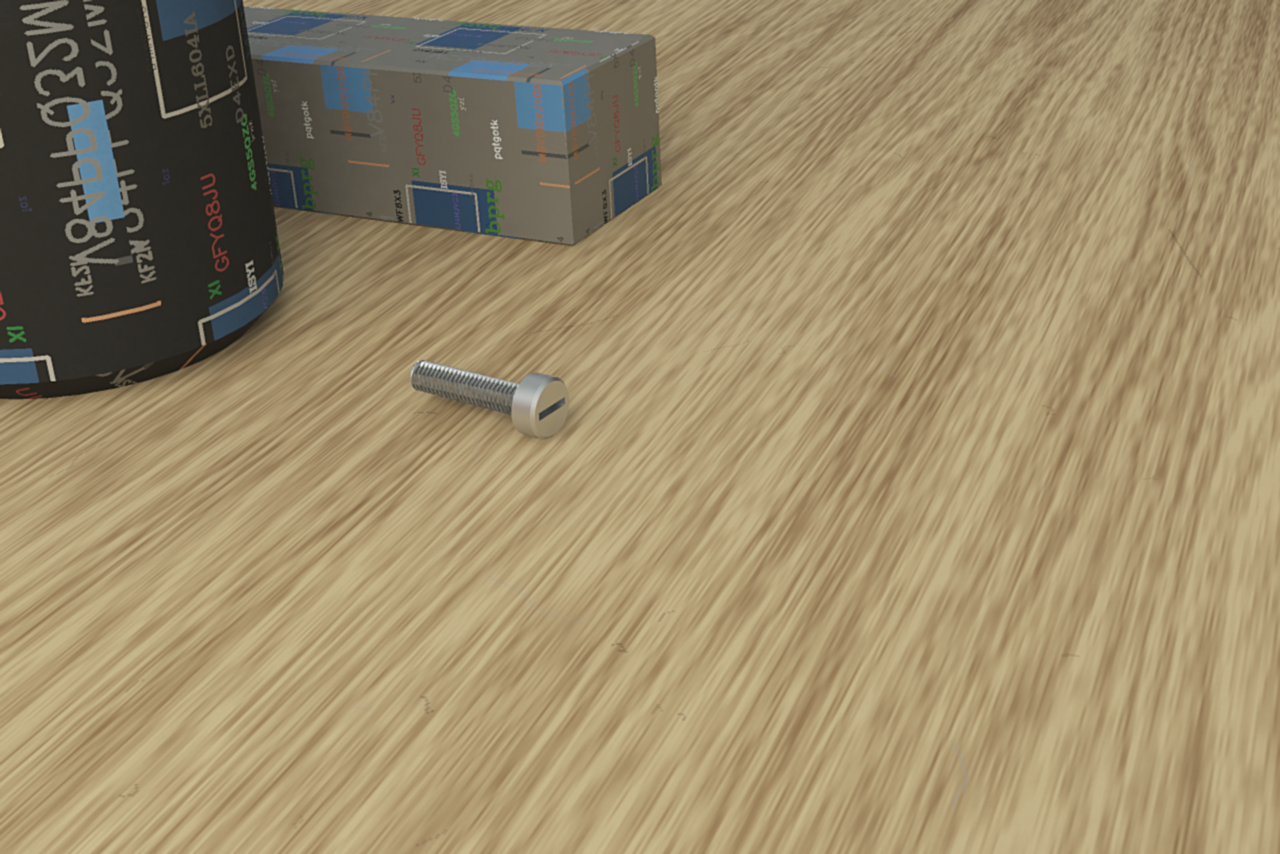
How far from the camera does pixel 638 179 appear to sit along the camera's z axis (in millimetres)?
417

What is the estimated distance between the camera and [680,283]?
0.369 meters

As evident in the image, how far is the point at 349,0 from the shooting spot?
653mm

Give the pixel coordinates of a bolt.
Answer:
[523, 401]

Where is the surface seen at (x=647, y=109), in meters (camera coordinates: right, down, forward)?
(0.002, -0.077, 0.415)

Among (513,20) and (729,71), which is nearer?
(729,71)

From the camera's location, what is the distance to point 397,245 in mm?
400

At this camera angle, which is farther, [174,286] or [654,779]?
[174,286]

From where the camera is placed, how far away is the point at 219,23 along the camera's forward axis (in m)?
0.324

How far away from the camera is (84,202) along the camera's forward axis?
0.311 m

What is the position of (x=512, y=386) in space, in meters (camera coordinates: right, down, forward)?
(-0.023, -0.007, 0.305)

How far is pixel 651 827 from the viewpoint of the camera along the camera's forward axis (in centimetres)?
20.7

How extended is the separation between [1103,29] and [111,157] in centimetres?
35.7

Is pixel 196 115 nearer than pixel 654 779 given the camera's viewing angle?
No

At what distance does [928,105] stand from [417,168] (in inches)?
6.31

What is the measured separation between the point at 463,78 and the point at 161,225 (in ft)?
0.304

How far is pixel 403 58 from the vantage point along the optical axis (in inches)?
15.84

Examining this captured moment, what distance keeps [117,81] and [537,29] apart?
0.140 m
